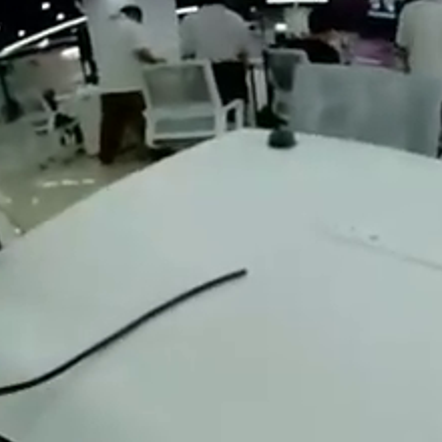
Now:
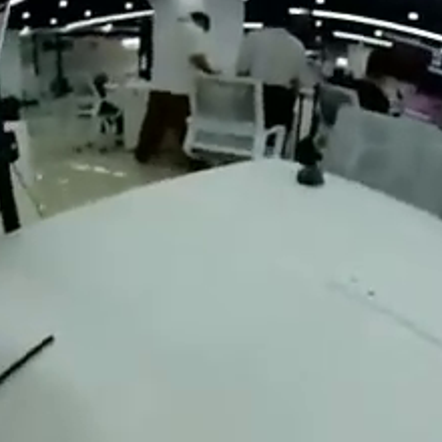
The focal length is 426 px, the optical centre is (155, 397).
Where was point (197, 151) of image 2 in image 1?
[160, 141]
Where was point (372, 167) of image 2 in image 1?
[335, 120]
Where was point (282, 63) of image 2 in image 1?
[224, 39]
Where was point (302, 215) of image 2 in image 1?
[280, 177]
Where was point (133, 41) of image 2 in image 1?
[73, 50]
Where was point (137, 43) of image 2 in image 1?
[77, 51]
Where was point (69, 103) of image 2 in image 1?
[23, 124]
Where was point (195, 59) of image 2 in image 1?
[138, 53]
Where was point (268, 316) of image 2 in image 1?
[273, 280]
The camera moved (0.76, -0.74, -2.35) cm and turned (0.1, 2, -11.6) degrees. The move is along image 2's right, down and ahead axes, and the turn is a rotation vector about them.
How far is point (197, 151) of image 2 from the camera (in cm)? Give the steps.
Same point in image 1: (160, 141)
Lens distortion: too large to triangulate
Depth by eye ≈ 228.1 cm
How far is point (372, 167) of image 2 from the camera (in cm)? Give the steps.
Same point in image 1: (335, 120)
Lens distortion: too large to triangulate
Depth by eye ≈ 97.9 cm
